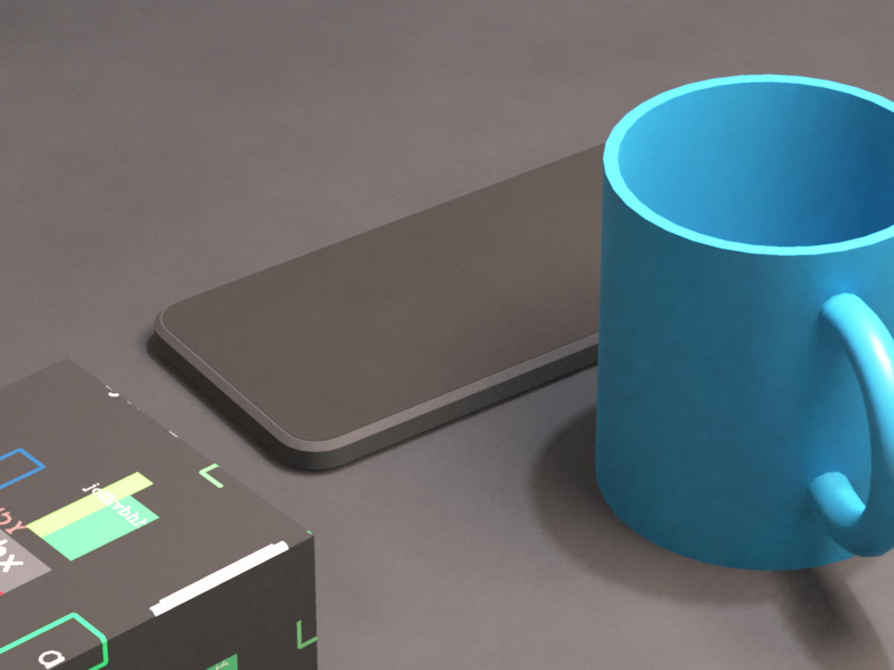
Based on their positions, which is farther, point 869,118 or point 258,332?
point 258,332

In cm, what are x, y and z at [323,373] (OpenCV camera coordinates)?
(-2.9, 0.9, 86.5)

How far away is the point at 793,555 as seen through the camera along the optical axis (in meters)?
0.815

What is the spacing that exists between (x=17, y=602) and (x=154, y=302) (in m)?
0.172

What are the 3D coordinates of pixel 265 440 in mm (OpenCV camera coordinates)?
(-41, 24, 852)

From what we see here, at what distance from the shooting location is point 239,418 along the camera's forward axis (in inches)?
33.85

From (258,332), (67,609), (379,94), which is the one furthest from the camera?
(379,94)

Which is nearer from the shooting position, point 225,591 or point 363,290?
point 225,591

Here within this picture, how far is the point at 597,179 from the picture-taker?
36.88 inches

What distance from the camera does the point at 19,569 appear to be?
0.754 meters

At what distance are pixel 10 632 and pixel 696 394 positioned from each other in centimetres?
15.8

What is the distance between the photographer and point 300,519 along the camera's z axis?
832mm

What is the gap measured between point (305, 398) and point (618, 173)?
0.340 ft

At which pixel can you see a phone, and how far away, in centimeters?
(404, 318), 88.4 centimeters

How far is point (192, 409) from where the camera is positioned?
868 mm

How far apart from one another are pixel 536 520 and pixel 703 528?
40mm

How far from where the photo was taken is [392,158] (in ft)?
3.154

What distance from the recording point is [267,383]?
0.862 meters
